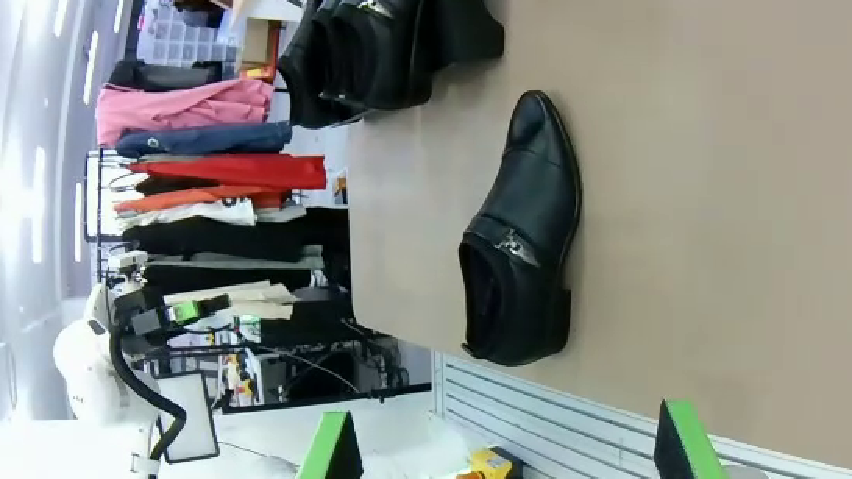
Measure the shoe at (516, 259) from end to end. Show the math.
True size: about 27.5 cm
Opposite edges: (506, 364), (533, 90)
Size in the image = sqrt((533 - 506)^2 + (364 - 90)^2) = 275 px
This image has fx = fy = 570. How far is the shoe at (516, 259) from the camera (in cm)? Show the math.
Depth = focal length * true size / size in the image = 570 * 27.5 / 275 = 57.0 cm
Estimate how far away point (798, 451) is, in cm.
35.9
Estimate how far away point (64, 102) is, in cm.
430.1
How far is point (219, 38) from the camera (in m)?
5.151
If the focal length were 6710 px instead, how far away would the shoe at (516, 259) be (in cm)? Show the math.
Depth = focal length * true size / size in the image = 6710 * 27.5 / 275 = 671.0 cm
